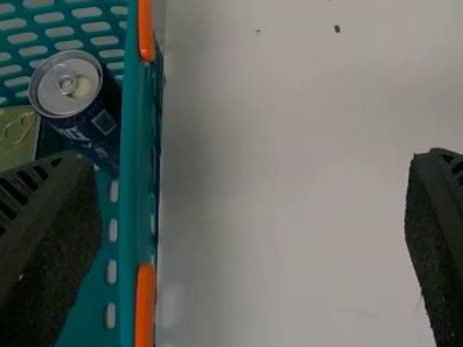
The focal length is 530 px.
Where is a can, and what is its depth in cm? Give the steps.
Location: (74, 94)
Edge pixels: (65, 135), (114, 81)
Apparent span = √((114 − 65)² + (135 − 81)²) = 73 px
Real span ≈ 5.2 cm
Distance from the camera = focal length × real span ÷ apparent span = 530 × 5.2 ÷ 73 = 37.8 cm
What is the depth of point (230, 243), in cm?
33.0
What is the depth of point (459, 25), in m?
0.380
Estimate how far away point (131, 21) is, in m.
0.328
